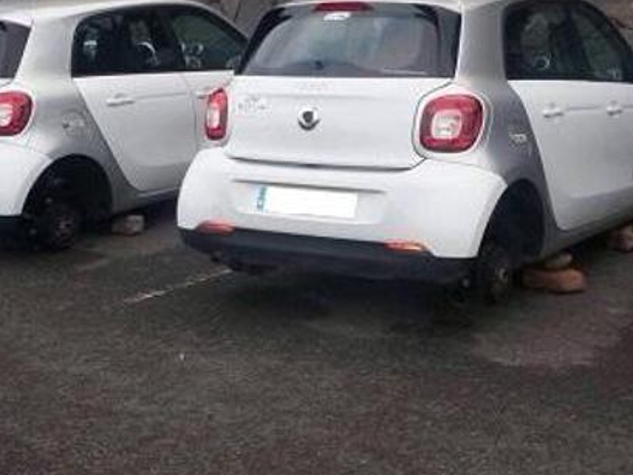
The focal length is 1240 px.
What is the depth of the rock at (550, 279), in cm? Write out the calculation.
Endpoints: (522, 283), (586, 281)
Actual size ≈ 32.7 cm
Size in the image = √((586 - 522)² + (283 - 281)²) = 64 px
Distance from the camera = focal length · actual size / size in the image = 1240 · 32.7 / 64 = 633.6 cm
